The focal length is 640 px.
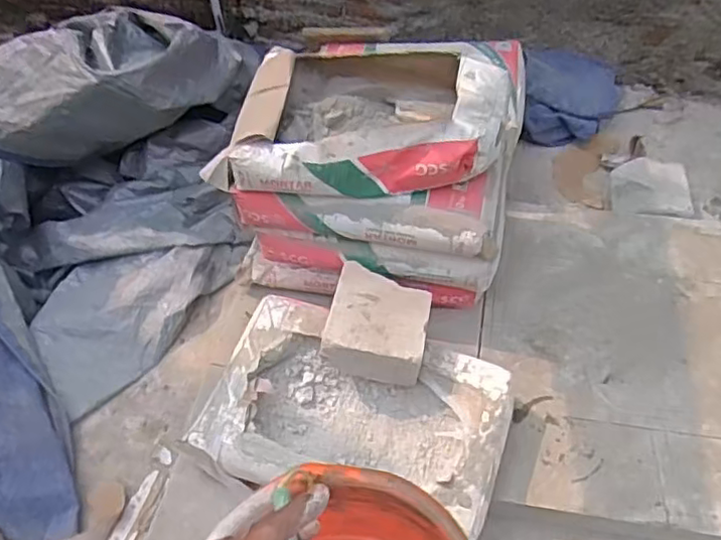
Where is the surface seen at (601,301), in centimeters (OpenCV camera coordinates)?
(57.3, 7.5, 152.6)

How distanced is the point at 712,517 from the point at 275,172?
1.086m

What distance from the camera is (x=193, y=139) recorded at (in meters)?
1.861

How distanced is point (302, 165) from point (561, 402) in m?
0.744

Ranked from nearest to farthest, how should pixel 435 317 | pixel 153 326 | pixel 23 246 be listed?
pixel 435 317 < pixel 153 326 < pixel 23 246

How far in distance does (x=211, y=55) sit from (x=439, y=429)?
1164 millimetres

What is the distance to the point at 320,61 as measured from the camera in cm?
151.7

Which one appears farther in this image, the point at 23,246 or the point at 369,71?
the point at 23,246

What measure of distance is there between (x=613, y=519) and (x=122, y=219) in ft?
4.769

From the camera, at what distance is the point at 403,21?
6.832ft

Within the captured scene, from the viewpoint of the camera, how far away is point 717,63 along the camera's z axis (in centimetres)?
193.7

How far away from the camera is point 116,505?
4.776 ft

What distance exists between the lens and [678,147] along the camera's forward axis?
76.12 inches

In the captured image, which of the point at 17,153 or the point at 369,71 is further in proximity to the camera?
the point at 17,153

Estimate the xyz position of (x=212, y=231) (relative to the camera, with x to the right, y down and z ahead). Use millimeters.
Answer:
(-418, -110, 1819)

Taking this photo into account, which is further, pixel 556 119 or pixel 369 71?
pixel 556 119

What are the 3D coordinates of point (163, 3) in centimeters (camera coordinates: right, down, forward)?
(-64.6, -87.4, 210.8)

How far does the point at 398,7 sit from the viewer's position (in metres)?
2.047

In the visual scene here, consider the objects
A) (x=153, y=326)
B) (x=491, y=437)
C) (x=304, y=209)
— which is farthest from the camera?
(x=153, y=326)

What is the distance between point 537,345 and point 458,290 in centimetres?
21.9

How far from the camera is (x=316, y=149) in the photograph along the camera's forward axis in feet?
4.087

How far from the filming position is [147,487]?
1478 millimetres

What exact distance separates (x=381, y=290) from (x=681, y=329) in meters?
0.713
